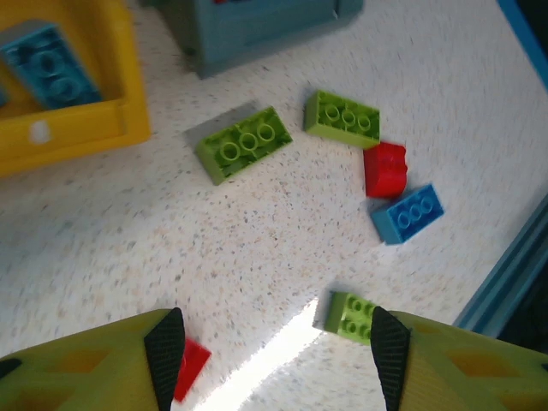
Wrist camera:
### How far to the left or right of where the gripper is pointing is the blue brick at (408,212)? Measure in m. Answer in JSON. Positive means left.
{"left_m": -0.112}

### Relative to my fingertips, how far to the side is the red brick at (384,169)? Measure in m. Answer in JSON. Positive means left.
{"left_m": -0.090}

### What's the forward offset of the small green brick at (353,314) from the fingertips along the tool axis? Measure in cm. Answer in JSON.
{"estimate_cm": 11.8}

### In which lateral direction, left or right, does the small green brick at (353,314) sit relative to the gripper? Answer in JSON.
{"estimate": "right"}

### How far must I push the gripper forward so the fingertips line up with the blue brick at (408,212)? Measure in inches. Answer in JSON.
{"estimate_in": 7.4}

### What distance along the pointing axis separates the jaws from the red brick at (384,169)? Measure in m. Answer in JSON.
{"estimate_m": 0.203}

